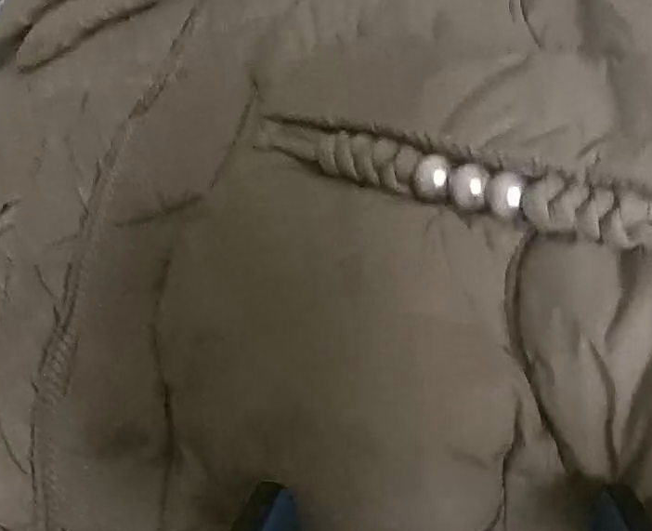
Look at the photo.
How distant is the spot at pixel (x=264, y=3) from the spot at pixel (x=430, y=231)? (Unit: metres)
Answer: The distance is about 0.159 metres.
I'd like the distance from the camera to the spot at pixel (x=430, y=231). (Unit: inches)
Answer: It's roughly 5.4 inches from the lens.
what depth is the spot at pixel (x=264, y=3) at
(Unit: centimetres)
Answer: Looks like 23.8 centimetres.
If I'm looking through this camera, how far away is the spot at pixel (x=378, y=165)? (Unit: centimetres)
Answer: It's roughly 14.9 centimetres from the lens.
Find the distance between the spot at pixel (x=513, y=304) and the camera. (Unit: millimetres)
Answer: Somewhere near 124 millimetres.
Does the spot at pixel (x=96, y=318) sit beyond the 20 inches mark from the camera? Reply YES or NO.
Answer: NO.
